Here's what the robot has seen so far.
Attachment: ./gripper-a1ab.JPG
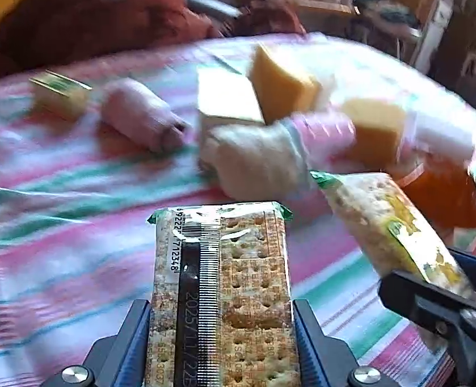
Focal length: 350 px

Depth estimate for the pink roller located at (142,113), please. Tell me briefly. Somewhere near 0.291 m.
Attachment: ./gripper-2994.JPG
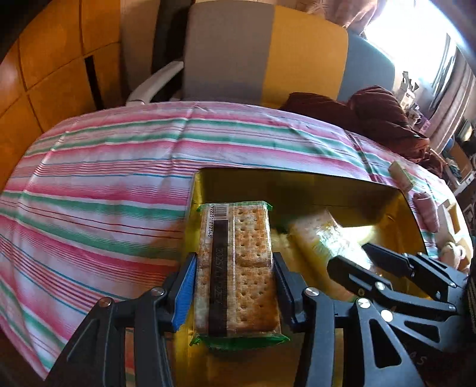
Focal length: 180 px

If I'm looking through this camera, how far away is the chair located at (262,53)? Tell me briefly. Estimated at 0.566 m.
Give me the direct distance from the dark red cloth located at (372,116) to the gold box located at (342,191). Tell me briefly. Somewhere around 0.368 m.
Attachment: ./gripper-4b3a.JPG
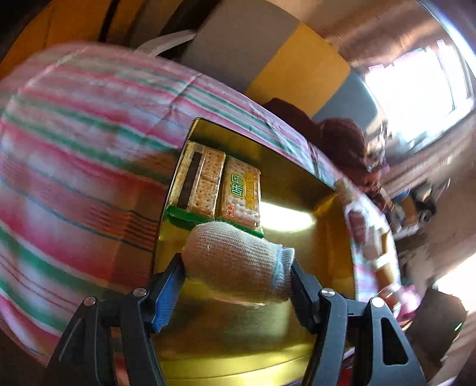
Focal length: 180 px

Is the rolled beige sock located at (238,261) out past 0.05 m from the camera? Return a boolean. True
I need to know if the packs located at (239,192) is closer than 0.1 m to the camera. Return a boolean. False
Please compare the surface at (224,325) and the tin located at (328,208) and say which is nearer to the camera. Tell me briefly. The surface at (224,325) is closer to the camera.
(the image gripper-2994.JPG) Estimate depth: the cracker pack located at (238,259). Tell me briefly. About 0.108 m from the camera.
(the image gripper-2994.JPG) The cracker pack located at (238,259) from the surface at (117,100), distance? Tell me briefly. ~1.193 m
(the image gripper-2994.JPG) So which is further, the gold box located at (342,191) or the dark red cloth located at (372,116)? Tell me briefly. The dark red cloth lies farther out.
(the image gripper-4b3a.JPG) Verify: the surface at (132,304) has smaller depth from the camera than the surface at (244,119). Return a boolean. True
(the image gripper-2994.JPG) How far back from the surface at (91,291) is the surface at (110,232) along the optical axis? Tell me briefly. Depth difference is 0.038 m.
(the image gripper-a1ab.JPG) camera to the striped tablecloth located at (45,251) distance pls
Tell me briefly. 0.201 m or so.
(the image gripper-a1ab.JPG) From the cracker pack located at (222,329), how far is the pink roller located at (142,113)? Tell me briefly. 0.232 m or so.
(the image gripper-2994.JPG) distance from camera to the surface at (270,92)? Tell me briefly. Estimated at 0.695 m.
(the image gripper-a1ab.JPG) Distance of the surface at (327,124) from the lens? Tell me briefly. 0.293 m, roughly.
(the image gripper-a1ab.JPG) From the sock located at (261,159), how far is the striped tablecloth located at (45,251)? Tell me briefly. approx 0.166 m
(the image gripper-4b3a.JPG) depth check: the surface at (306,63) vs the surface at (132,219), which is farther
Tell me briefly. The surface at (306,63).
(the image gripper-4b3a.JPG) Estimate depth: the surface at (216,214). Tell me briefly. The surface at (216,214) sits about 0.182 m away.
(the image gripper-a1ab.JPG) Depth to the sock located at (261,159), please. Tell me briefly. Approximately 0.256 m.
